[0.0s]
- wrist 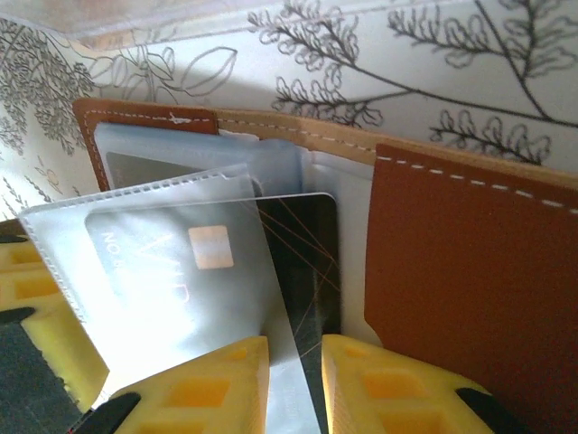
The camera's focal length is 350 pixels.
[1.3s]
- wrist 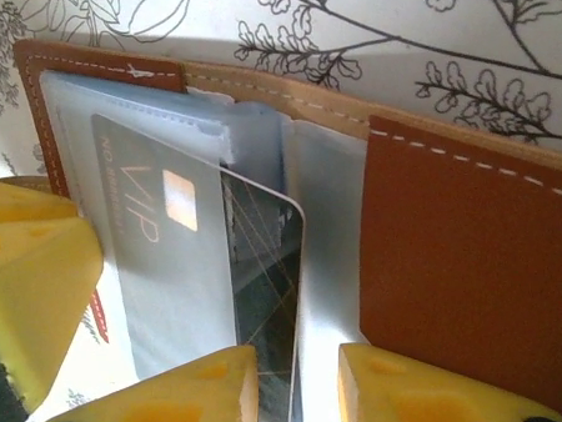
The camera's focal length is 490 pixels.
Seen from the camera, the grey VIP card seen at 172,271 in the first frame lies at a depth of 8 centimetres.
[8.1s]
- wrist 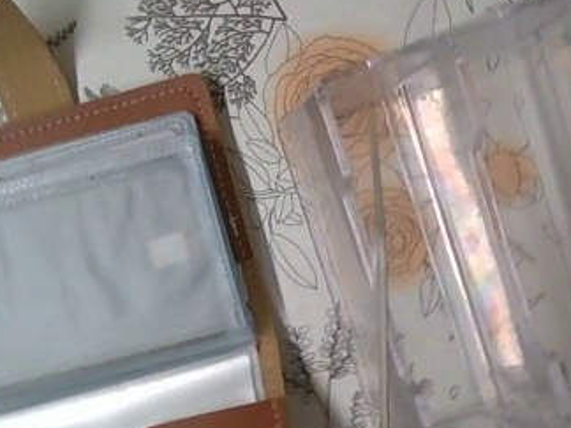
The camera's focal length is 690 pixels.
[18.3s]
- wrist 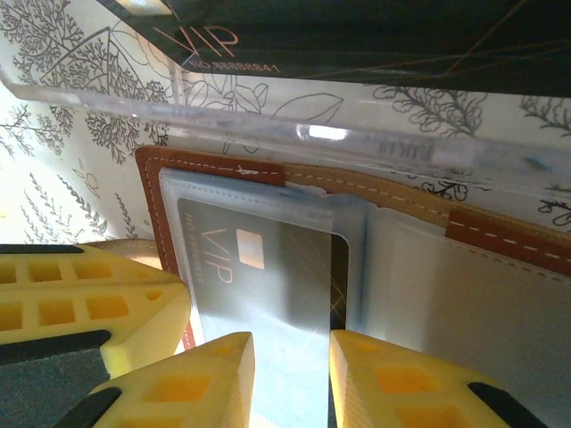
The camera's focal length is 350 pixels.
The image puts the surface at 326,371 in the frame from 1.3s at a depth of 10 centimetres.
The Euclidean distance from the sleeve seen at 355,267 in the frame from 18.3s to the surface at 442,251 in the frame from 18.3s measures 2 centimetres.
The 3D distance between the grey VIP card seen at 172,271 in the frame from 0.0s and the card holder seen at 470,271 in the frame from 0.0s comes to 6 centimetres.
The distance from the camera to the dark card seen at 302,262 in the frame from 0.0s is 8 centimetres.
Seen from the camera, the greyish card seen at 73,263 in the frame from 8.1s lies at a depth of 21 centimetres.
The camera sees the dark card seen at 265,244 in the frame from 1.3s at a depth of 8 centimetres.
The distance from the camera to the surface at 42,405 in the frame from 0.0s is 9 centimetres.
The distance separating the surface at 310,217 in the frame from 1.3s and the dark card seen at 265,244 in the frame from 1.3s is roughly 1 centimetre.
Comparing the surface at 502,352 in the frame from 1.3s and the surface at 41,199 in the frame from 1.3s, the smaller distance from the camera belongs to the surface at 502,352 in the frame from 1.3s.
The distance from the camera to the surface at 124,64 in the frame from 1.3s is 10 centimetres.
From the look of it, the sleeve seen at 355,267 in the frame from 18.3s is 8 centimetres from the camera.
